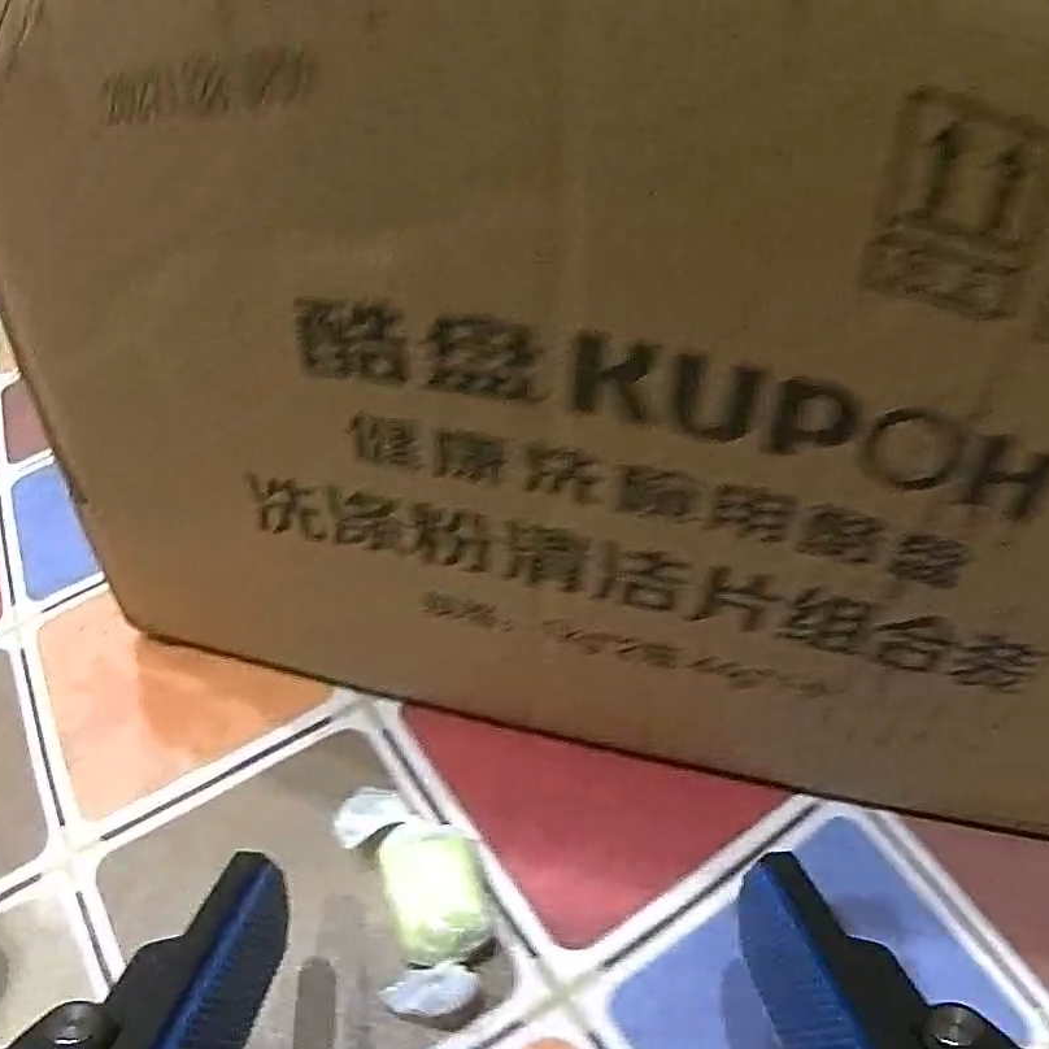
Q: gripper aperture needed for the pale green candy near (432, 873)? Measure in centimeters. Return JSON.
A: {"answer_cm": 1.7}
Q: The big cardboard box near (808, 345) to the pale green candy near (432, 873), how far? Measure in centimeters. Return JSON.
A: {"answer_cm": 10.6}
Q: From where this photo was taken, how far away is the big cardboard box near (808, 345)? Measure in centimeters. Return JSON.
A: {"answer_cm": 8.4}
